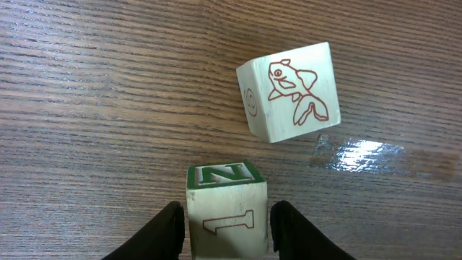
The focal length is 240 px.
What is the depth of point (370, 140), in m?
0.12
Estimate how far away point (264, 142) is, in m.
0.12
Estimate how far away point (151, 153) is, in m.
0.11
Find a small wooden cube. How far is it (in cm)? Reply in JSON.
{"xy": [286, 79], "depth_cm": 8.2}
